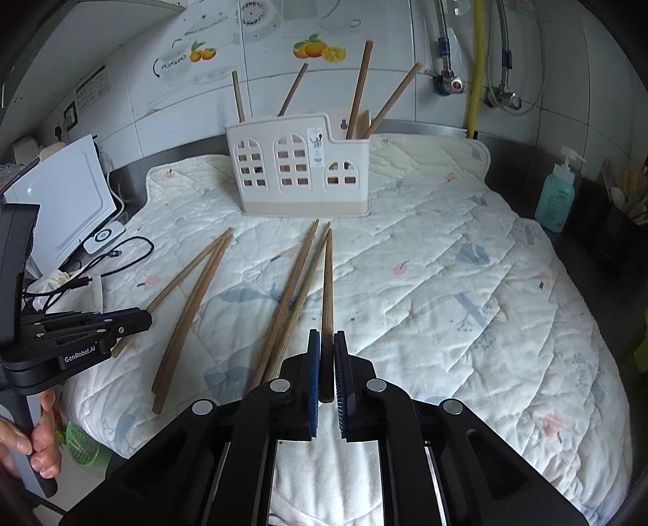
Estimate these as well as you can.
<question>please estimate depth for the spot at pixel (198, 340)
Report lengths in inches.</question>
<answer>7.7 in</answer>
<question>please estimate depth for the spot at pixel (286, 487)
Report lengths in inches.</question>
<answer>4.2 in</answer>
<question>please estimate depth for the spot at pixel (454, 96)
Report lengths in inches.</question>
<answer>13.9 in</answer>
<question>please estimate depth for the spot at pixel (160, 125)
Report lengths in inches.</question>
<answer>16.6 in</answer>
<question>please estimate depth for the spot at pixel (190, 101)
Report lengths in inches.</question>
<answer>15.4 in</answer>
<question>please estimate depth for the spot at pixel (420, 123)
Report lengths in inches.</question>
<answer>15.4 in</answer>
